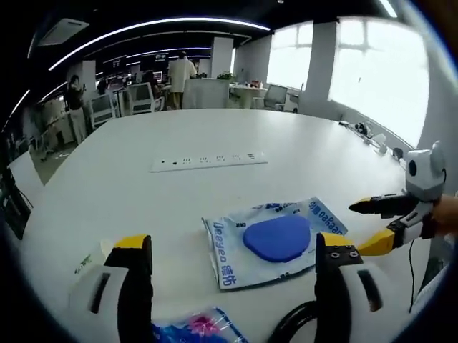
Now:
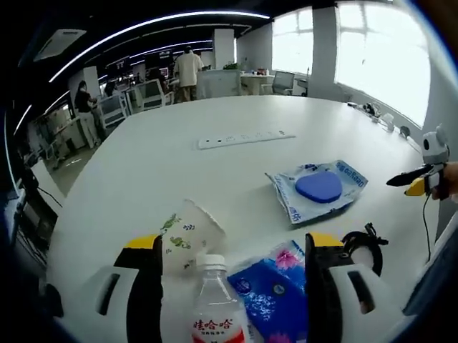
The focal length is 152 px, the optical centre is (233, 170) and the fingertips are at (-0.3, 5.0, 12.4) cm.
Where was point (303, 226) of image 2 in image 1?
[237, 290]
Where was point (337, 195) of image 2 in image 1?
[299, 251]
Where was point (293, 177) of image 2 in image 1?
[242, 223]
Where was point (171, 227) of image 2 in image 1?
[84, 266]
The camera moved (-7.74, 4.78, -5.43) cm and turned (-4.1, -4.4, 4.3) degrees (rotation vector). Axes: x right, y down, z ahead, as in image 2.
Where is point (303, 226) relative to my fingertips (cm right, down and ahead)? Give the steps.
Same point in image 1: (237, 290)
Lens distortion: too large to triangulate
Depth by eye ≈ 20.5 cm
Right of the camera ≈ 10.7 cm
Down from the camera ≈ 8.7 cm
From the fingertips = (right, down, depth) - fingertips = (10.7, 8.7, 20.5) - (-0.3, 5.0, 12.4) = (11.0, 3.7, 8.1) cm
If I closed now, would that point be between the fingertips? no
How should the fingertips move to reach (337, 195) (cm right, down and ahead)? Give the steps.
Same point in image 1: (299, 251)
Lens distortion: too large to triangulate
Depth by eye ≈ 22.7 cm
Right of the camera ≈ 19.0 cm
Down from the camera ≈ 4.7 cm
From the fingertips = (right, down, depth) - fingertips = (19.0, 4.7, 22.7) - (-0.3, 5.0, 12.4) = (19.3, -0.3, 10.3) cm
If I closed now, would that point be between the fingertips? no
